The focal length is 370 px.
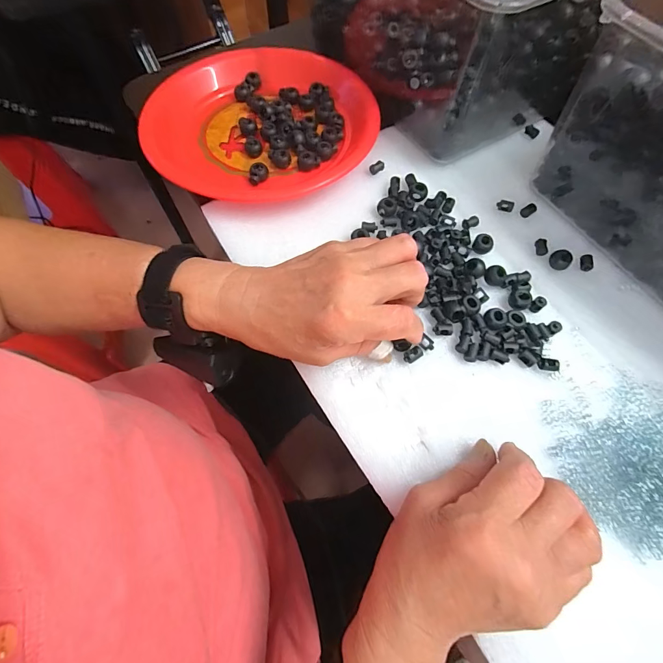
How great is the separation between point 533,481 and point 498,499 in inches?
0.93

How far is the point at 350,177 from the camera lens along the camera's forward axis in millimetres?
364

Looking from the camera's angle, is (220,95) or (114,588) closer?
(114,588)

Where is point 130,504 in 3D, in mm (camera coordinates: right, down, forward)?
(-121, 104, 220)

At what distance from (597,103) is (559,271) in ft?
0.418

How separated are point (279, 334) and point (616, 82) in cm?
29.5

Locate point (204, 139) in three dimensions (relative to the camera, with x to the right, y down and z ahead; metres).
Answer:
(-0.131, -0.199, 0.379)

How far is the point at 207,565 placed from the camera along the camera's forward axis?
0.251 metres

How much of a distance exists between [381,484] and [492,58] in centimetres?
35.9

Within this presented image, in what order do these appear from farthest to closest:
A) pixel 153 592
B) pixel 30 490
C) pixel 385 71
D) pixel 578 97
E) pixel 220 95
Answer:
pixel 220 95
pixel 385 71
pixel 578 97
pixel 153 592
pixel 30 490

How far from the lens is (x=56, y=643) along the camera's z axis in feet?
0.525

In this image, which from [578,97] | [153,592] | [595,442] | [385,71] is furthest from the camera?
[385,71]

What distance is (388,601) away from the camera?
20.4cm

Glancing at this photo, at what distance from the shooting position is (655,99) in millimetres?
245

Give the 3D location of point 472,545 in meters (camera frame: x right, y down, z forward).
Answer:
(0.069, 0.105, 0.181)

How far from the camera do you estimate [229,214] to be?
0.342 meters

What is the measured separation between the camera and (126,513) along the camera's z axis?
215mm

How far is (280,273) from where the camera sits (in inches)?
9.72

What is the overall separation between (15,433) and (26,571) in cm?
6.7

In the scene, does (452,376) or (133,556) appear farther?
(452,376)

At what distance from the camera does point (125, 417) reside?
26.5 centimetres

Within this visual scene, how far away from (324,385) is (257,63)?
38.2 cm

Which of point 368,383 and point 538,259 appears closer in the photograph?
point 368,383
